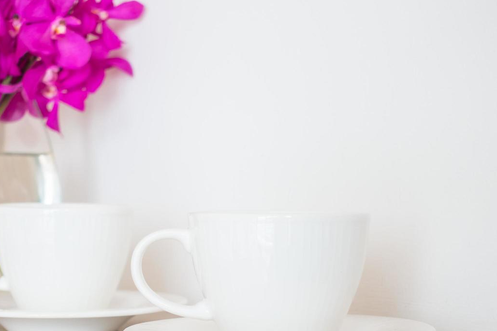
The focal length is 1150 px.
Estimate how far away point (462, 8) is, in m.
0.63
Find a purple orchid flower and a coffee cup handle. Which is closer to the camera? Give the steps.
Purple orchid flower: pixel (56, 26), depth ≈ 80.8 cm
Coffee cup handle: pixel (152, 294), depth ≈ 59.4 cm
Compare the depths: 59.4 < 80.8
Closer to the camera: coffee cup handle
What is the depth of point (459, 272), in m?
0.63
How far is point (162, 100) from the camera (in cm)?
82.9
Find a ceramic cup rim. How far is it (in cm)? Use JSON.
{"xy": [286, 215], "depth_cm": 54.2}
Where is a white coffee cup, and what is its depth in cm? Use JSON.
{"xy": [268, 272], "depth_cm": 54.6}
